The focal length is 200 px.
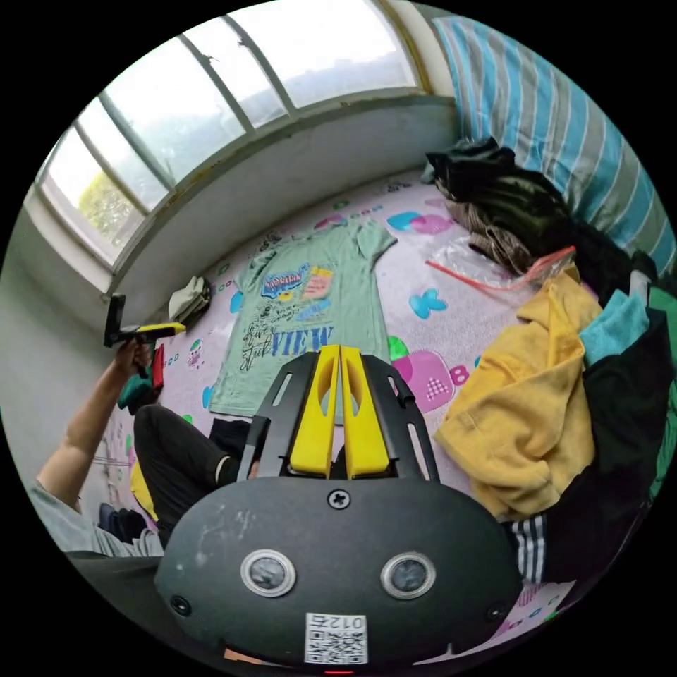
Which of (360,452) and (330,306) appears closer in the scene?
(360,452)

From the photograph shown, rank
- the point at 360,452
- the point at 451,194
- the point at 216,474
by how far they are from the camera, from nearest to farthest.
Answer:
the point at 360,452, the point at 216,474, the point at 451,194

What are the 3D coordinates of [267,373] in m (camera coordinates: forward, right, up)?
(0.593, -0.224, -0.086)

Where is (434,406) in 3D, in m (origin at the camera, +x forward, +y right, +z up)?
(0.406, 0.214, -0.137)

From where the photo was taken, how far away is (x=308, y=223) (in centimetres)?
93.4

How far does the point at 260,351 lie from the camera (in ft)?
2.107

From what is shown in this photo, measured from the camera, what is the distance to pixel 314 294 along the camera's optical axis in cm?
67.0

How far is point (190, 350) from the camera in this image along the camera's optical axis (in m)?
0.816

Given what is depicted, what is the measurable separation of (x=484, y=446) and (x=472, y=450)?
0.023 m

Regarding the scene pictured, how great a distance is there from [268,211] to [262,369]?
97.8 cm

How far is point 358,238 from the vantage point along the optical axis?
70.9 cm

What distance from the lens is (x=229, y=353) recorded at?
69.7cm

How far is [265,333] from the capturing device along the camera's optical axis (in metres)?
0.670

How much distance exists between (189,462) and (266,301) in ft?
2.013

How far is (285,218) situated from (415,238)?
84.6 cm

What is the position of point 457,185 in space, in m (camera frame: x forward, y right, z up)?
(0.478, 0.407, 0.553)

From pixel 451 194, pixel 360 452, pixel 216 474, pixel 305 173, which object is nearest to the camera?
pixel 360 452

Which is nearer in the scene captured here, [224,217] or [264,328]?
[264,328]

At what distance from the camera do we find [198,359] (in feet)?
2.509

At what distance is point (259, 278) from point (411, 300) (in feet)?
2.172

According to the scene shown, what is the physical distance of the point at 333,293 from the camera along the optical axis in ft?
2.114

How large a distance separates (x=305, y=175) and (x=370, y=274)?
31.99 inches
